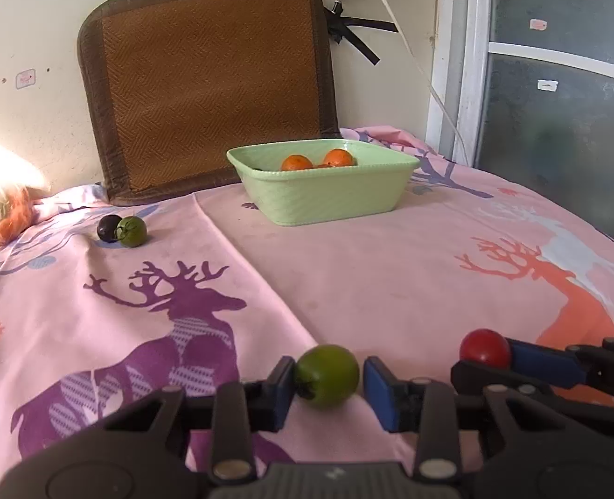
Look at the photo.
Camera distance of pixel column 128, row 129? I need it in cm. Pixel column 128, row 129 has a depth from the camera of 44.0 cm.
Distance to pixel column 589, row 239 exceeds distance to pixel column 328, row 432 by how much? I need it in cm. The extra depth of pixel column 589, row 239 over pixel column 328, row 432 is 18.1 cm.
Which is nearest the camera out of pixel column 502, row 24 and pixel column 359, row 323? Between pixel column 359, row 323 and pixel column 502, row 24, the nearer to the camera turns out to be pixel column 359, row 323.
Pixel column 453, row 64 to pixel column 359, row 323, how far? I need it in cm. Between pixel column 453, row 64 and pixel column 359, row 323, the distance is 65.9 cm.
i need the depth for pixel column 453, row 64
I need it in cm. The camera sees pixel column 453, row 64 at a depth of 60.9 cm.
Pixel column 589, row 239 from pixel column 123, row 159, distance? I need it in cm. Measured point to point, pixel column 589, row 239 and pixel column 123, row 159 are 63.7 cm apart.
